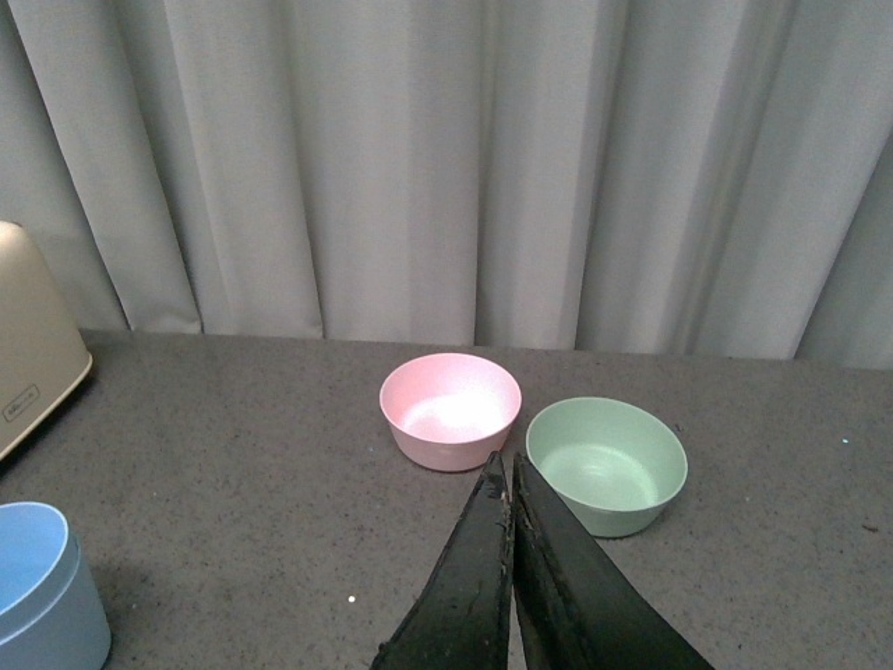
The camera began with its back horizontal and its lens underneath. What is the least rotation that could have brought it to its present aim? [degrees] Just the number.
58

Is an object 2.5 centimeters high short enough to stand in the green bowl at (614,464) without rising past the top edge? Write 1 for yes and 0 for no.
1

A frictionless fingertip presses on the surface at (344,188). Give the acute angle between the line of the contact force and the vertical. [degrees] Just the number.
88

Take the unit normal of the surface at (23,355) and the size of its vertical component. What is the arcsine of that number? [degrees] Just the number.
2

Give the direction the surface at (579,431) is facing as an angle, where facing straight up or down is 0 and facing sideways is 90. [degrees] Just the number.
72

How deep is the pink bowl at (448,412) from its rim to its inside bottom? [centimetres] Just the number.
4.4

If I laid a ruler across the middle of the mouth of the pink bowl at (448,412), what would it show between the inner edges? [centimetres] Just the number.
11.7

